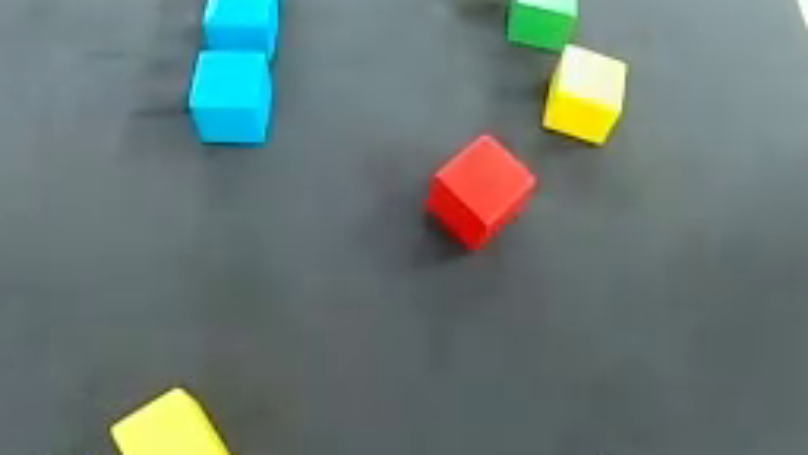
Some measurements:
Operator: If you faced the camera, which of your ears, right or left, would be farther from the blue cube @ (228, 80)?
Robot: left
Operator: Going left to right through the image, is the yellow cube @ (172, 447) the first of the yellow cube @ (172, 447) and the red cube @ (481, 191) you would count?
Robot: yes
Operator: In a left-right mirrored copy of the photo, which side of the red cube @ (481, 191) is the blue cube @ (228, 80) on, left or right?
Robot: right
